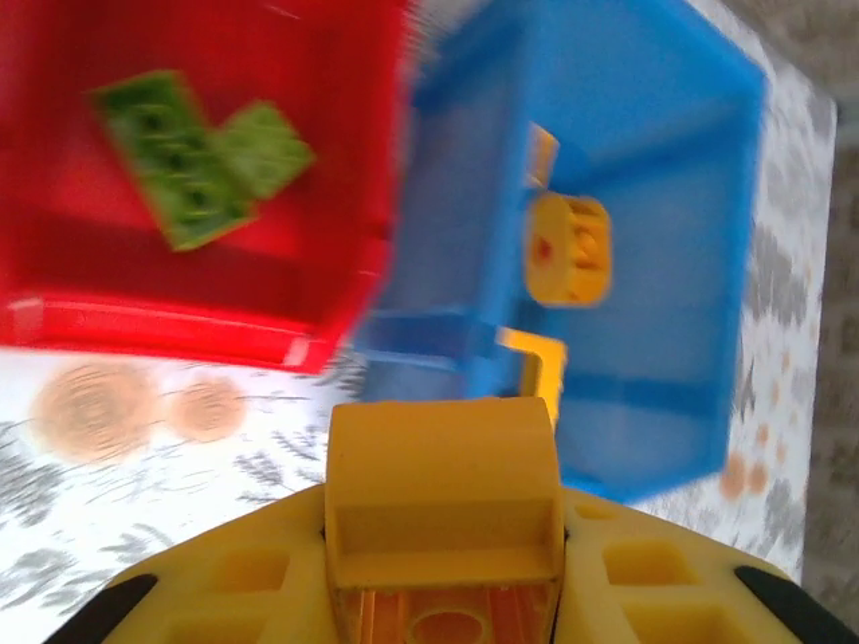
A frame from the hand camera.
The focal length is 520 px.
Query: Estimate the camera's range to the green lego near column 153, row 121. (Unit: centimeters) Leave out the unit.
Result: 19.9
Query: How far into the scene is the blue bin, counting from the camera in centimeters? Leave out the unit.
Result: 27.4
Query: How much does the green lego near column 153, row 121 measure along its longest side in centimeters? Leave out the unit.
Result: 6.5
